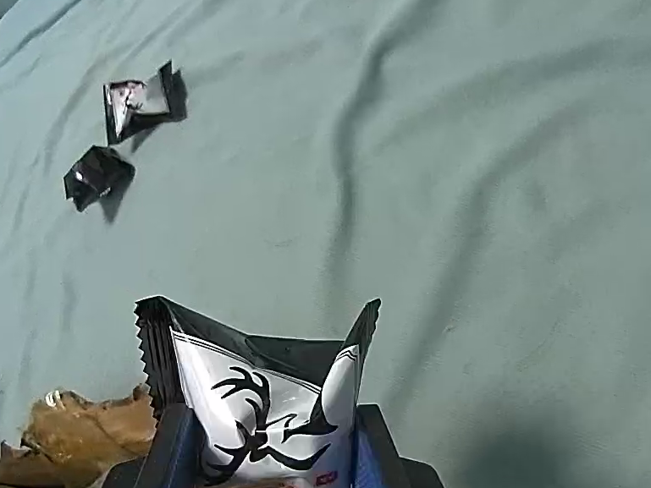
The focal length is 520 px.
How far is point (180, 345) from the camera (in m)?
0.113
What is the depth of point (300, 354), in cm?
11.8
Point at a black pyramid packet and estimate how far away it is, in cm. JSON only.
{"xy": [273, 406], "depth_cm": 10.6}
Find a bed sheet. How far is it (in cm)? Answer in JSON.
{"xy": [641, 215], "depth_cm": 18.5}
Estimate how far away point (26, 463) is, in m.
0.217
